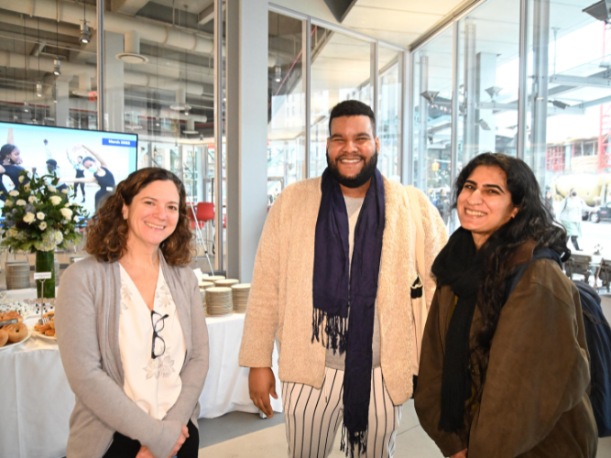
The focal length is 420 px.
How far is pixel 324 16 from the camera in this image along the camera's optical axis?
620 centimetres

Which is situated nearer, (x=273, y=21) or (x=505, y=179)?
(x=505, y=179)

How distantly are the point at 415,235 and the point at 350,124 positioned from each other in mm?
480

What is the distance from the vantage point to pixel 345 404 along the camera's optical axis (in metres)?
1.47

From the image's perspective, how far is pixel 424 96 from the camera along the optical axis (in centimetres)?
685

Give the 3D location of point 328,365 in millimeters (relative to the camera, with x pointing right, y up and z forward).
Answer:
(85, -498, 1547)

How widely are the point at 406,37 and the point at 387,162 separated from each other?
6.59 ft

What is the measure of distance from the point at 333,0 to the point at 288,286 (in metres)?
5.86

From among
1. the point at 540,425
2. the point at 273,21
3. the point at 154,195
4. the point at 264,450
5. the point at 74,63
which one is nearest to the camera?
the point at 540,425

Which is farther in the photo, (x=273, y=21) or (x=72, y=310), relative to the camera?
(x=273, y=21)

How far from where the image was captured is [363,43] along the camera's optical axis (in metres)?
6.81

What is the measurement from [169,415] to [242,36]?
4435mm

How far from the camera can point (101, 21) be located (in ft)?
14.3

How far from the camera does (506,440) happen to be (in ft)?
3.46

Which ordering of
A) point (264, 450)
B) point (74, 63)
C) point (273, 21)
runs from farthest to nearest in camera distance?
1. point (273, 21)
2. point (74, 63)
3. point (264, 450)

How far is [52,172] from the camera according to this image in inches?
156

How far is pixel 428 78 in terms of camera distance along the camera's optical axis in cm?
681

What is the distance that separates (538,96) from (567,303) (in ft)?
14.2

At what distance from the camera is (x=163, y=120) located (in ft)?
15.8

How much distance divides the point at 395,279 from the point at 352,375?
36cm

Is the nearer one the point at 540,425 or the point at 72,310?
the point at 540,425

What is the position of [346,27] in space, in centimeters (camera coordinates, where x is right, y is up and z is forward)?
(63, 306, 640)

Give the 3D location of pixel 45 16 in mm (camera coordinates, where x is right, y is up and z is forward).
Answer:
(-2534, 2077, 4197)
